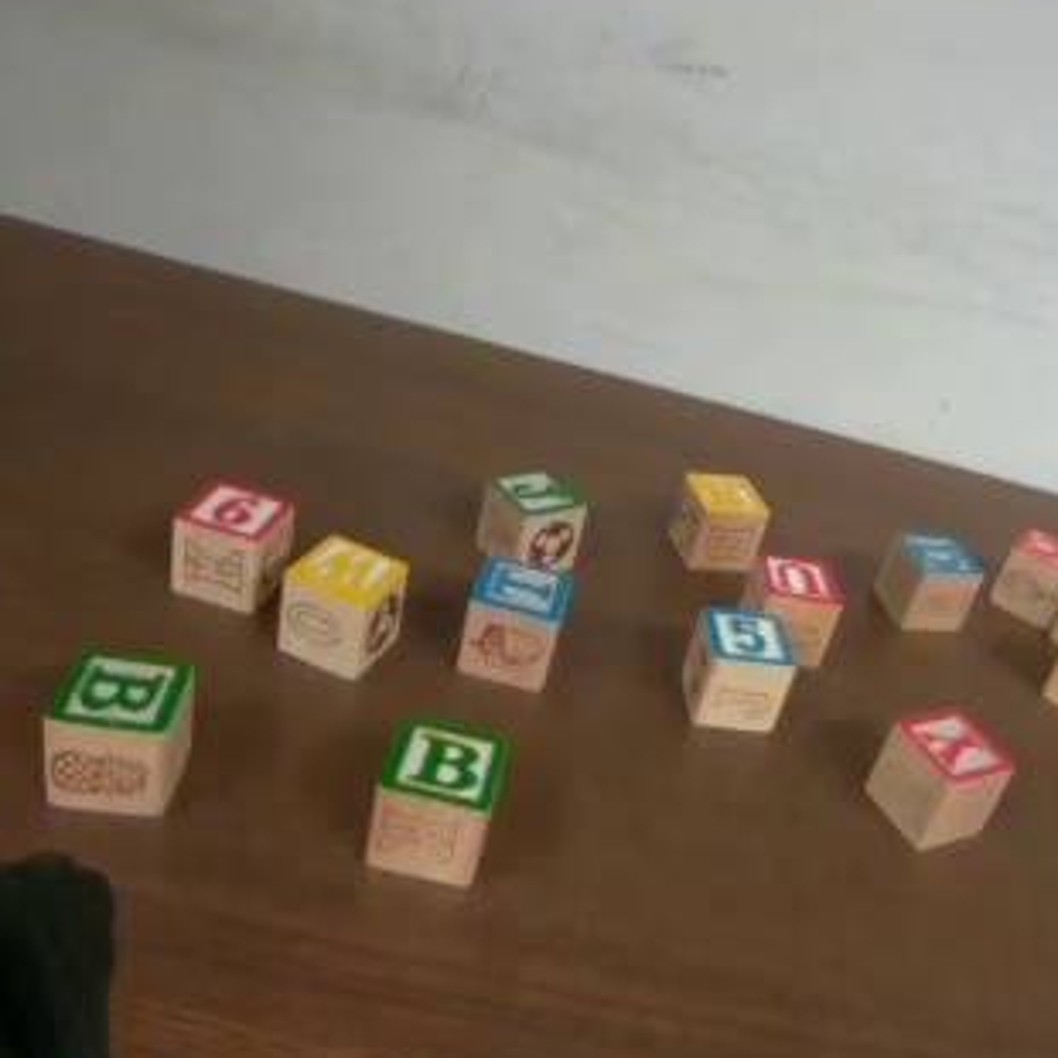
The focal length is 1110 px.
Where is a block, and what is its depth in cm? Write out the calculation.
Pixel: (121, 715)
Edge pixels: (119, 653), (119, 813)
Span in the image = 813 - 653 = 160 px
True span: about 4.2 cm
Depth = focal length * true span / span in the image = 1110 * 4.2 / 160 = 29.1 cm
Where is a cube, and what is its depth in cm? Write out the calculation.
Pixel: (438, 786)
Edge pixels: (419, 874), (453, 725)
Span in the image = sqrt((453 - 419)^2 + (874 - 725)^2) = 153 px
True span: about 4.1 cm
Depth = focal length * true span / span in the image = 1110 * 4.1 / 153 = 29.7 cm
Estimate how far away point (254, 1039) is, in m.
0.25
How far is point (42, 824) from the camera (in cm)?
28.7
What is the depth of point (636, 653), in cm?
41.3
